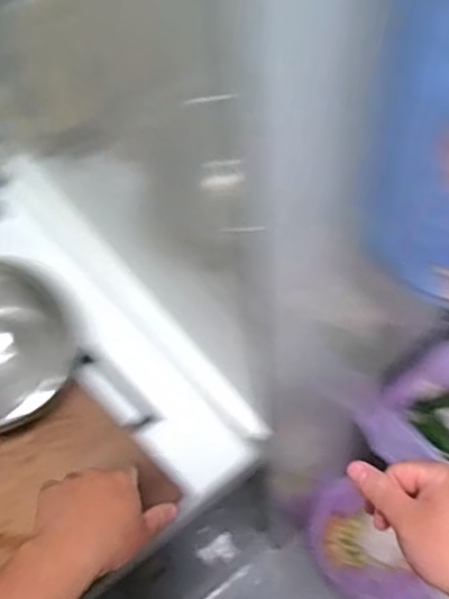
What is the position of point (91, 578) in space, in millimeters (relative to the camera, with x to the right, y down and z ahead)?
(-95, 200, 427)

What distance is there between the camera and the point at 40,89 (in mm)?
780

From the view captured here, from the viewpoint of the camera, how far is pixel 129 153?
872 mm

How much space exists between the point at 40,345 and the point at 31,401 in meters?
0.09

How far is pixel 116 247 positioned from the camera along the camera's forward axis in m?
0.81

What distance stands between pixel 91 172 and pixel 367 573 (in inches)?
32.64

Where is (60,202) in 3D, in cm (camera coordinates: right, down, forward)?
(-20.5, -11.4, 82.3)

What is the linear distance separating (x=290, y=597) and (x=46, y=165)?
39.20 inches

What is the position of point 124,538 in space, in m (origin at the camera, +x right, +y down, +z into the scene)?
(-0.076, 0.182, 0.456)

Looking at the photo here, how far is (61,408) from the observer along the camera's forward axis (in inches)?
26.60

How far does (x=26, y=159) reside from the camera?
0.82m

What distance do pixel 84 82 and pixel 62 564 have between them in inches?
23.44

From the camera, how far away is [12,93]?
2.469 ft

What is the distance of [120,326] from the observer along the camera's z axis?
2.439 ft

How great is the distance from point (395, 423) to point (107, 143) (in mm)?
526

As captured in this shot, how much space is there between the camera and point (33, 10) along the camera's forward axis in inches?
28.27

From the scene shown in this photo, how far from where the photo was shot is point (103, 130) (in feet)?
2.85
